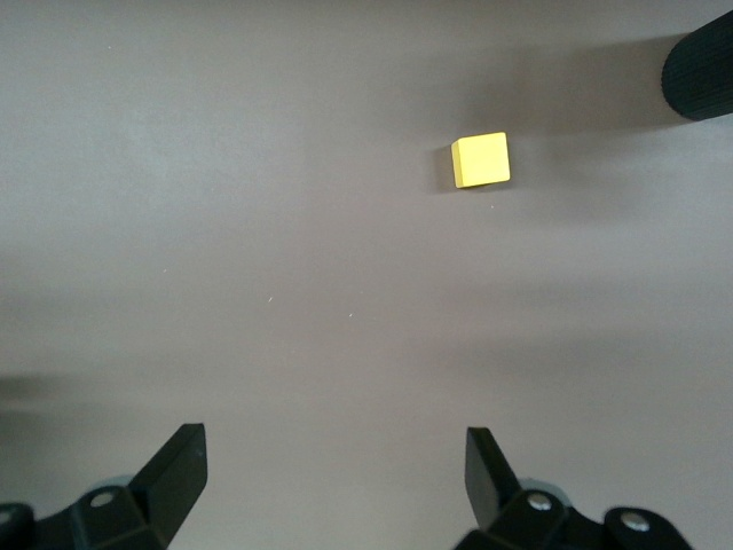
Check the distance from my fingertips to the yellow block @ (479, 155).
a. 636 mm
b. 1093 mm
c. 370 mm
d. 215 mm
c.
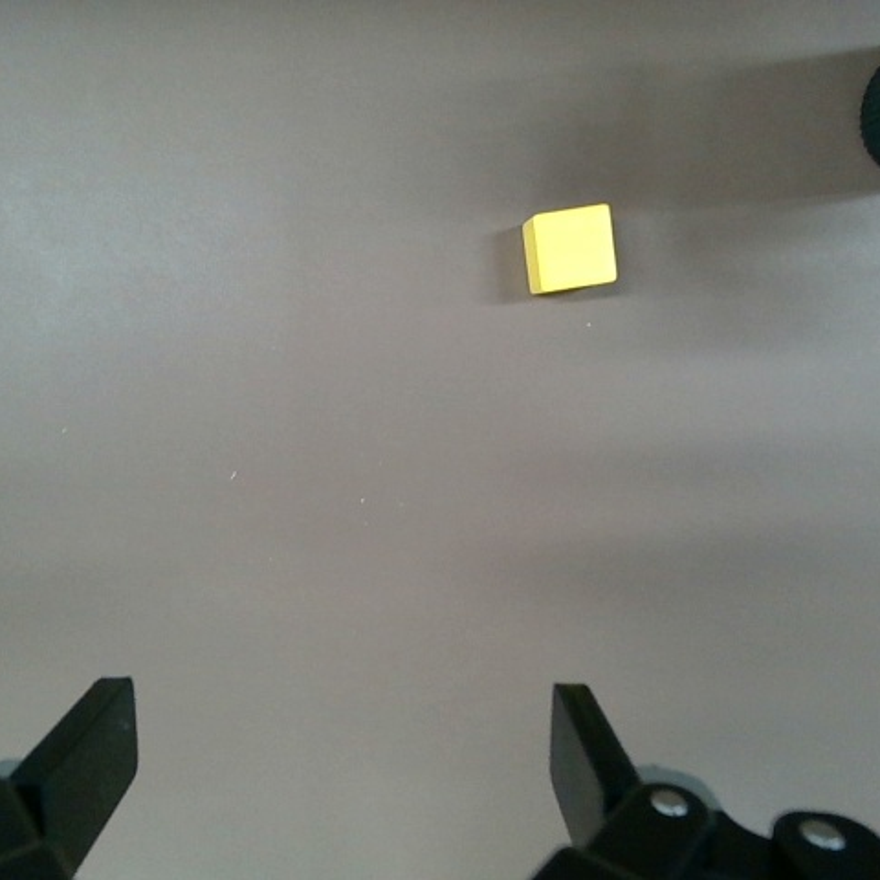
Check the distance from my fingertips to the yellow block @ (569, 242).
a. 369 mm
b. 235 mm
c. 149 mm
a.
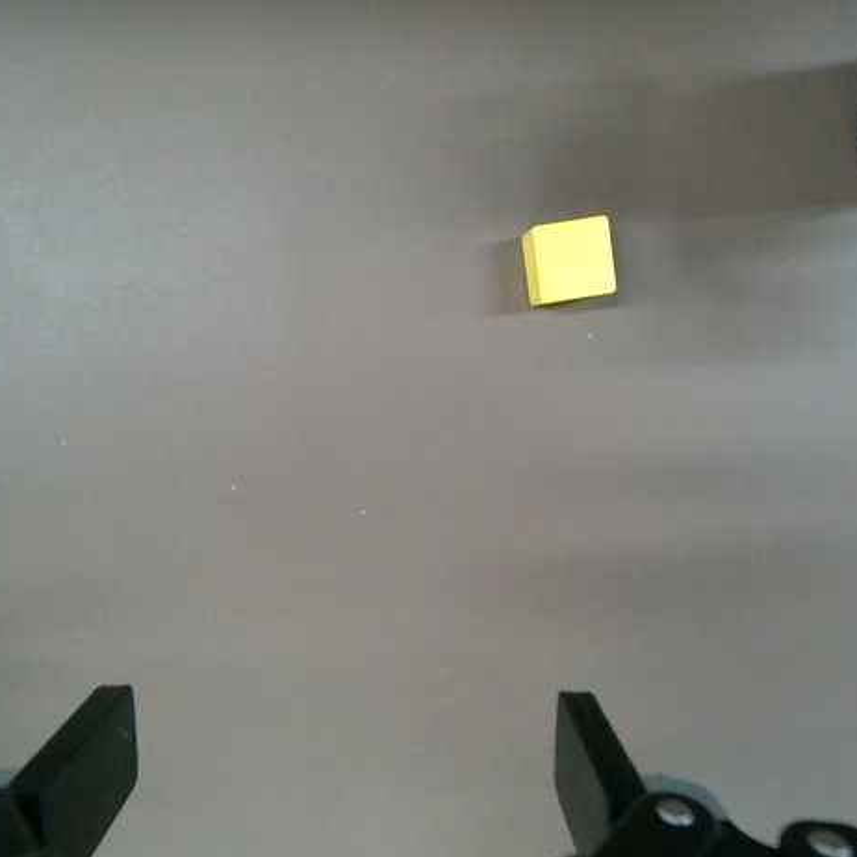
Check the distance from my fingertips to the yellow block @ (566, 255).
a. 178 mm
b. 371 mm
b.
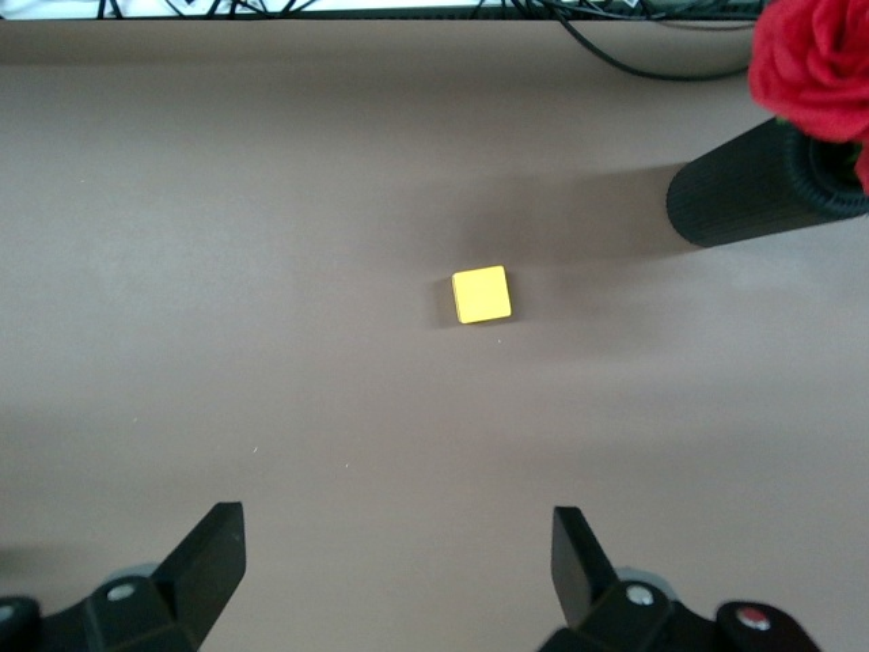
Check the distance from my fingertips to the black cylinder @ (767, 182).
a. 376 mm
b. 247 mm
a.
